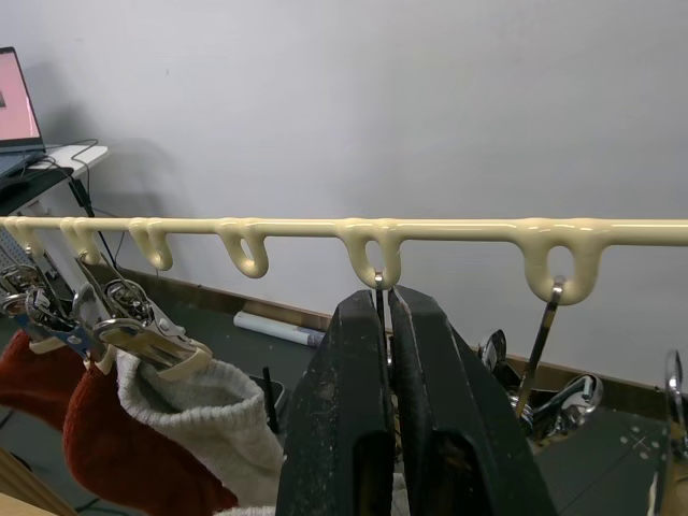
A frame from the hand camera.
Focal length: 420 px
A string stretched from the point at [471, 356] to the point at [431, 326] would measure 1cm.
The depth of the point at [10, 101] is 91cm.
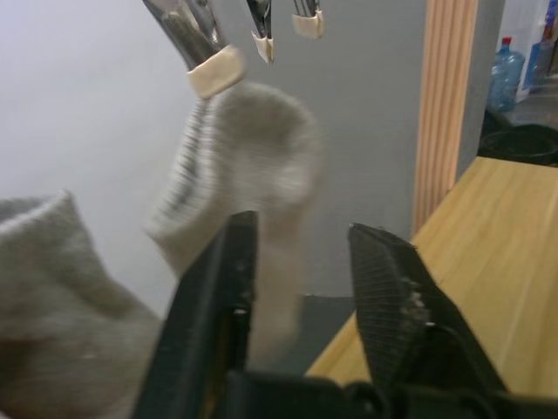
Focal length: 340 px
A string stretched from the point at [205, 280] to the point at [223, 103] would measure 7cm.
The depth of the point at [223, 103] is 12cm.
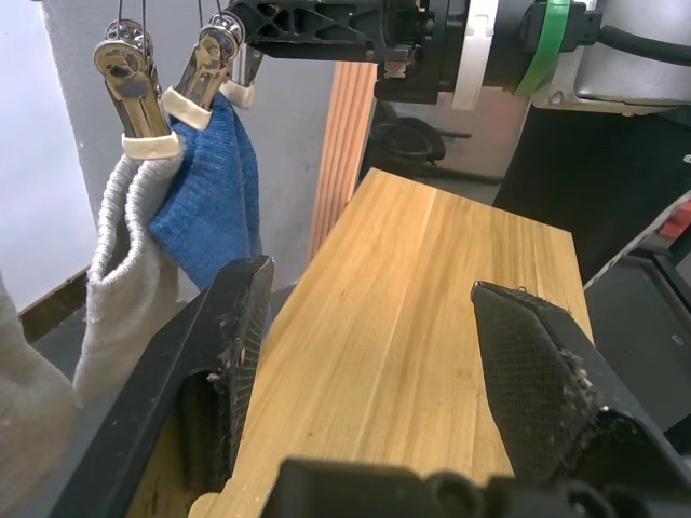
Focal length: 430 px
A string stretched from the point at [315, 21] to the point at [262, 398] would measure 25cm.
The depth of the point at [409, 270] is 45cm.
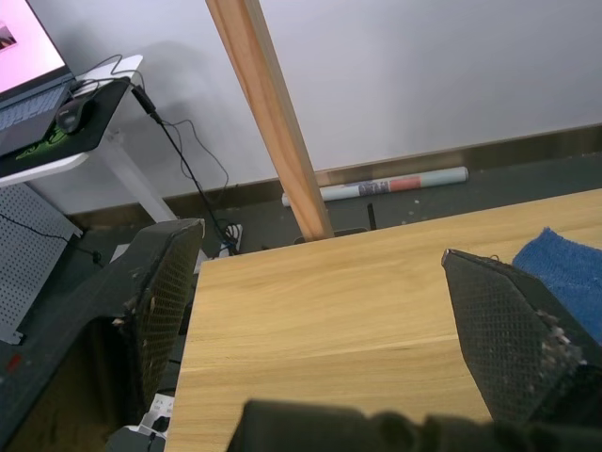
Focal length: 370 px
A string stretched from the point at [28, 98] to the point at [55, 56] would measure 14cm.
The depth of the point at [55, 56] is 103cm.
